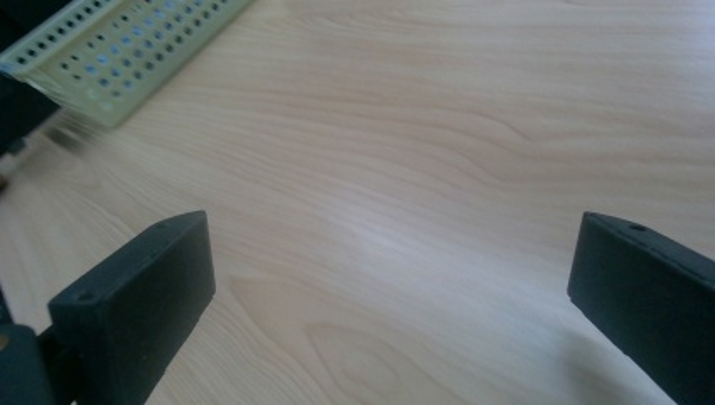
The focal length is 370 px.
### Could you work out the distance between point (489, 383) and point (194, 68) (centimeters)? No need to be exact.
41 centimeters

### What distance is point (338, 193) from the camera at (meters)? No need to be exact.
0.19 meters

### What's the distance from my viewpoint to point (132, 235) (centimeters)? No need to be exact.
25 centimeters

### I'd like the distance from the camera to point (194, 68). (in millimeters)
393 millimeters

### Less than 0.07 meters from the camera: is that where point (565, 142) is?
no

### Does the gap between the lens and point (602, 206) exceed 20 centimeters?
no

